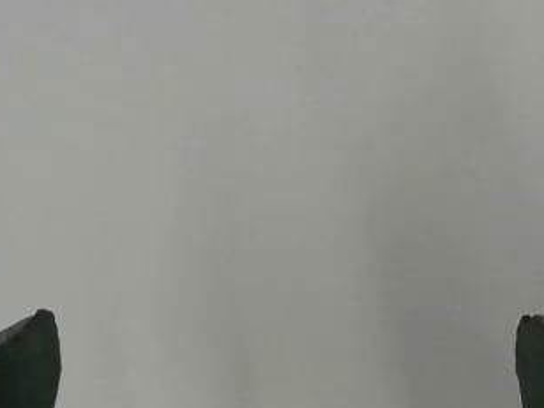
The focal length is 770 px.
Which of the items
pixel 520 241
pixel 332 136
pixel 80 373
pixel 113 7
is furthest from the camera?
pixel 113 7

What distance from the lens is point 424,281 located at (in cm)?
25.8

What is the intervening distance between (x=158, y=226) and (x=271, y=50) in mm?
85

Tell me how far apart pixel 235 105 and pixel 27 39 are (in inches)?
5.00

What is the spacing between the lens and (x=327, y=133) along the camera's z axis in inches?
11.33

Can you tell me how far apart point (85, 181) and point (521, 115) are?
18.6cm

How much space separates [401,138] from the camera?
273 millimetres

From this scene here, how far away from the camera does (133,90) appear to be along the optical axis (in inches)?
13.20

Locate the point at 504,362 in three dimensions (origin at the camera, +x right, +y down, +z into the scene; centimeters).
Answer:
(7.5, 5.1, 24.0)

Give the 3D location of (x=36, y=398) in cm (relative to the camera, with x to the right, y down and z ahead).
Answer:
(-4.1, 3.4, 13.5)

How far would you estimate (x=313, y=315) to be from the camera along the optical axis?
274 mm

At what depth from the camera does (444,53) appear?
0.896ft

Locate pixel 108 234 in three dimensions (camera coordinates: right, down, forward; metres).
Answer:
(-0.068, 0.013, 0.326)

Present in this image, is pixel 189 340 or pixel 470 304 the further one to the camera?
pixel 189 340

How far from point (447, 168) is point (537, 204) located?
0.033 m

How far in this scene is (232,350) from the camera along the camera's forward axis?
28.6 cm

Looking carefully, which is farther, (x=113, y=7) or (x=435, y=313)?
(x=113, y=7)

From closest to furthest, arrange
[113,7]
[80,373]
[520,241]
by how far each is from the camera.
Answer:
[520,241] → [80,373] → [113,7]

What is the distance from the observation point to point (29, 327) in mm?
135

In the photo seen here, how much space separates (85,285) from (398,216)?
0.455ft

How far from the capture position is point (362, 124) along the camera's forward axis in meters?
0.282

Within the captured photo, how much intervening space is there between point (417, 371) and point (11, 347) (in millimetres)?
160

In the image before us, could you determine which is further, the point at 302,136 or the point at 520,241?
the point at 302,136
